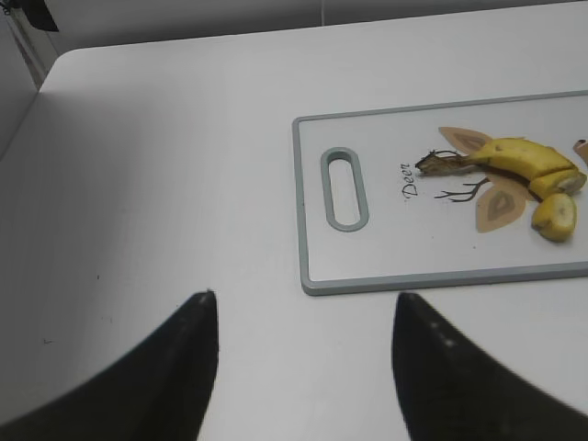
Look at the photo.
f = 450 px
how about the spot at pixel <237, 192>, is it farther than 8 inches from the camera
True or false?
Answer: true
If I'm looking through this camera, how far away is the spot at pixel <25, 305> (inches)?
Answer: 15.5 inches
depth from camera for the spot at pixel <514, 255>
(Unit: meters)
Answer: 0.385 meters
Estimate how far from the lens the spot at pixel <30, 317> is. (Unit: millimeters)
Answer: 387 millimeters
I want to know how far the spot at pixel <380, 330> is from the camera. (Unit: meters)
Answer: 0.357 meters
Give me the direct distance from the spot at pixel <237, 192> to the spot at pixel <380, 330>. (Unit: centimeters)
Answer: 19.9 centimeters
